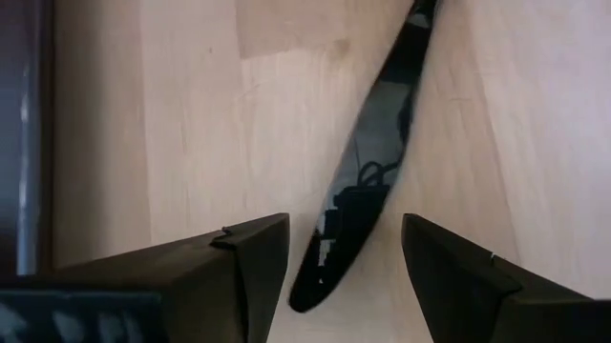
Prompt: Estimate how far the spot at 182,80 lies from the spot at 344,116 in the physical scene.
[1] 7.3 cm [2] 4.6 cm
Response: [1] 7.3 cm

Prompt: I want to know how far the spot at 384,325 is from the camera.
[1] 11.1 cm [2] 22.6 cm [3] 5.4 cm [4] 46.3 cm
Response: [1] 11.1 cm

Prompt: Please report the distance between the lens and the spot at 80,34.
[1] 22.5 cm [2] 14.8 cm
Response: [2] 14.8 cm

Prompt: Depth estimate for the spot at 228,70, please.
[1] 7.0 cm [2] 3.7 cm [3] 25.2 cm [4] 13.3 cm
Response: [4] 13.3 cm

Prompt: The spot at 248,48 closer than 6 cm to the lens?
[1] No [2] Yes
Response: [1] No

